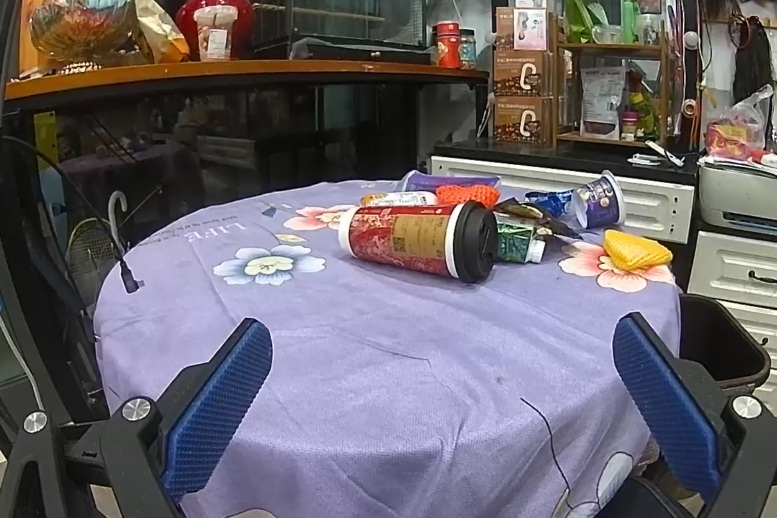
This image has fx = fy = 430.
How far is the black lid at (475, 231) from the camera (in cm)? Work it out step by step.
Actual size ≈ 8.5 cm
Endpoints: (473, 282), (477, 201)
Apparent size = √((477 − 473)² + (282 − 201)²) = 81 px
Distance = focal length × actual size / apparent size = 430 × 8.5 / 81 = 45.1 cm
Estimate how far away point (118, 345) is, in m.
0.285
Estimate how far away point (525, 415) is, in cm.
25.2
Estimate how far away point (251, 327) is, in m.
0.103
